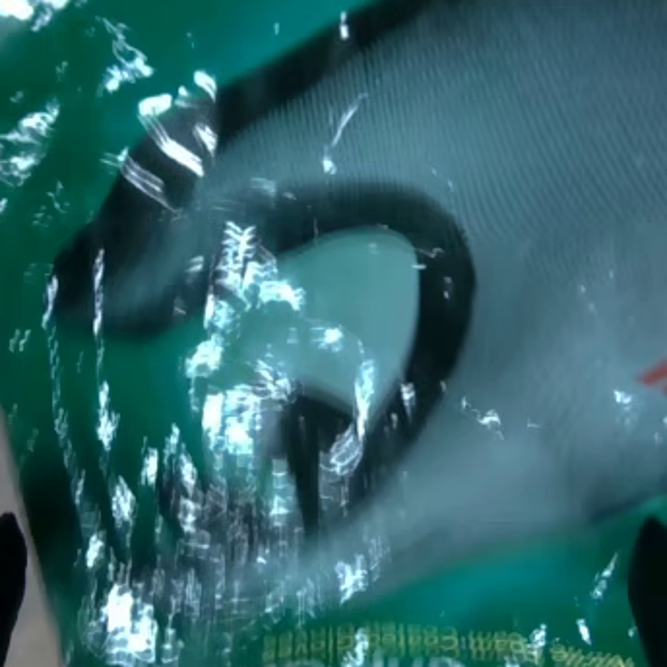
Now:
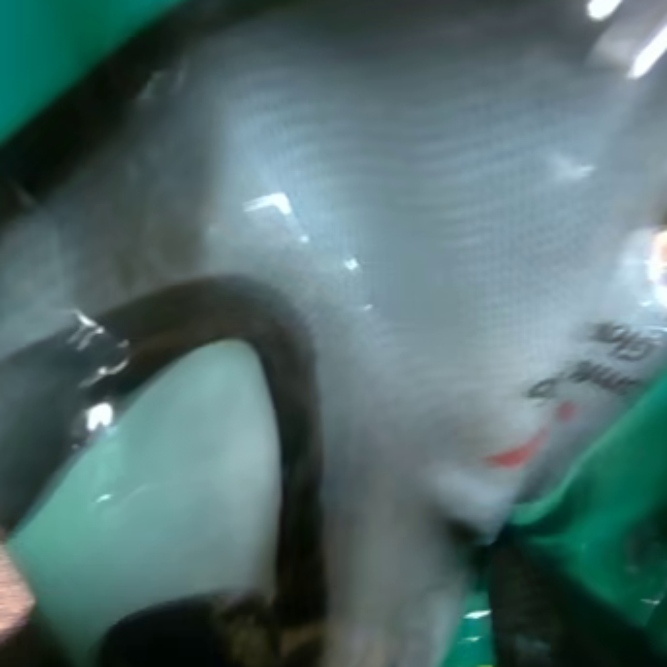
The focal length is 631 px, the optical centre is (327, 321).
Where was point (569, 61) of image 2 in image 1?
out of view
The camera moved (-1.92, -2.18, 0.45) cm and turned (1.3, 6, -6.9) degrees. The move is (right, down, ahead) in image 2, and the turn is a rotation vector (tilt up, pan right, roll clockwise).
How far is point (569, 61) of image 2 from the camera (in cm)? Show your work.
Match in image 1: out of view, so can't triangulate
Depth ≈ 6.7 cm
